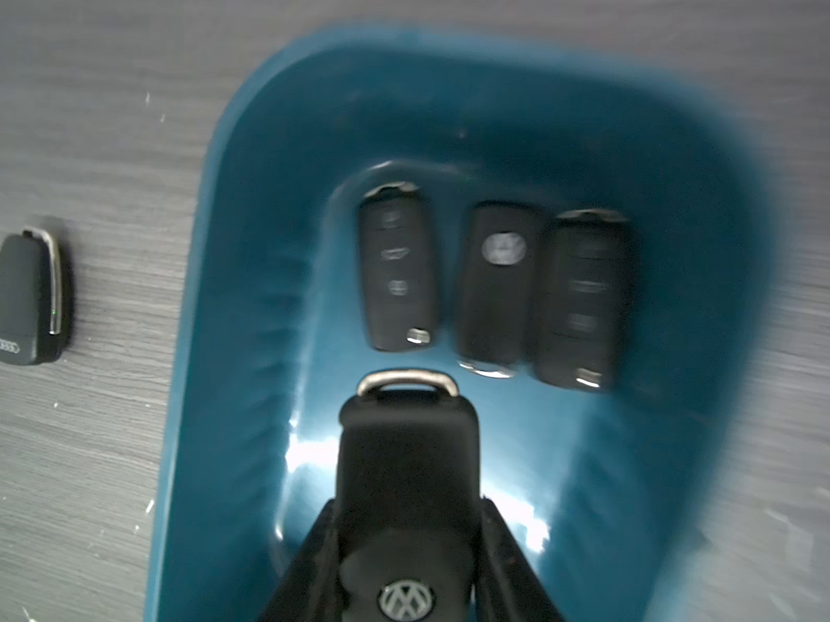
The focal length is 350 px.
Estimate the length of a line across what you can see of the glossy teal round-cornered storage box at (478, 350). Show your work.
Real size ≈ 15.6 cm
Opposite edges: (181, 314), (738, 383)
Size in pixels = √((738 − 181)² + (383 − 314)²) = 561 px
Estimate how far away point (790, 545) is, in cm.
15.0
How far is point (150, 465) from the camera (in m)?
0.206
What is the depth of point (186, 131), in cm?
18.1
